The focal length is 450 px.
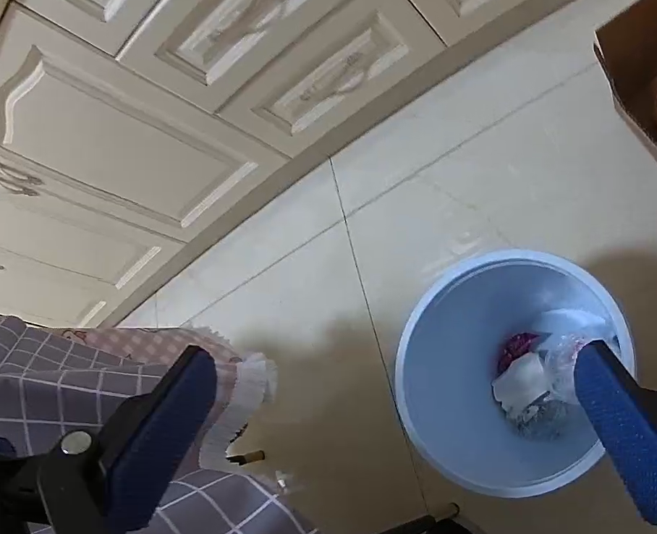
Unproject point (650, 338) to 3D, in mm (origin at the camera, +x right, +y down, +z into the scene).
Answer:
(450, 115, 510)

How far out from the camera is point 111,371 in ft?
1.143

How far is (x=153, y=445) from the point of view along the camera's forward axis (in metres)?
0.085

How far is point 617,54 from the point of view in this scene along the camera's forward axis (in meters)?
0.471

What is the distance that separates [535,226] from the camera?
66.6 cm

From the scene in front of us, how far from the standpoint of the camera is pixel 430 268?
0.780 metres

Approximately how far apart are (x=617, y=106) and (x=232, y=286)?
3.116 feet

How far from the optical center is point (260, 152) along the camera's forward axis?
91.9cm

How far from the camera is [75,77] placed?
25.05 inches

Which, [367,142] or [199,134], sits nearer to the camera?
[199,134]

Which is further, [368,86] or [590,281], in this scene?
[368,86]

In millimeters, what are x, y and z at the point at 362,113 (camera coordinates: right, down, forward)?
(64, -312, 875)

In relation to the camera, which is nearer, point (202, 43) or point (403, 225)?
point (202, 43)

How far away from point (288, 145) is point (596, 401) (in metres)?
0.886

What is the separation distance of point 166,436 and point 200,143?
2.785 ft

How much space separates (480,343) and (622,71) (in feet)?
1.473

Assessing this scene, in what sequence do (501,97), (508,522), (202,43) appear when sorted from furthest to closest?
(501,97), (202,43), (508,522)

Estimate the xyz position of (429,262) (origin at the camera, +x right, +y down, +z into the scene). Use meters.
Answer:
(0.179, -0.008, 0.783)

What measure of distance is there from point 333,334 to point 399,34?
582 mm

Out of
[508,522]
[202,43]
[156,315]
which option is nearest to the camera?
[508,522]

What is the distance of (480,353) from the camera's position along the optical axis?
1.924 feet

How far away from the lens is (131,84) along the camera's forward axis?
0.684 m

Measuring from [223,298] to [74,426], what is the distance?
0.843 m
